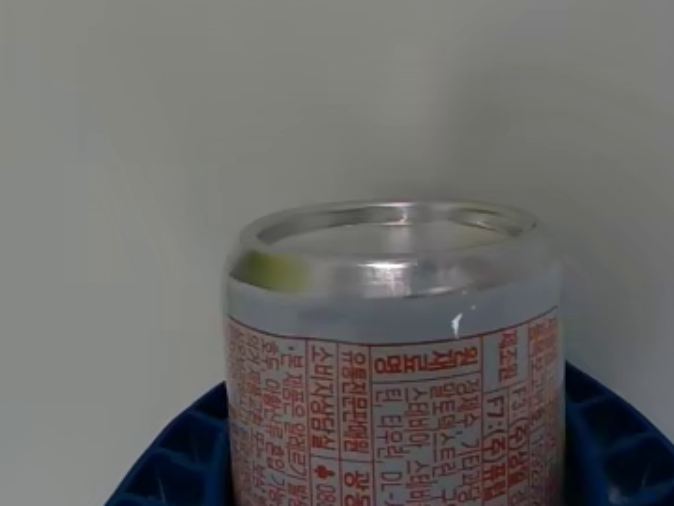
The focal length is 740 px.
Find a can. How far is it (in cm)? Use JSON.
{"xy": [397, 422], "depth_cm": 9.3}
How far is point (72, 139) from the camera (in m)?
0.175
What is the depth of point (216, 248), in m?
0.162
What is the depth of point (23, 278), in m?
0.186
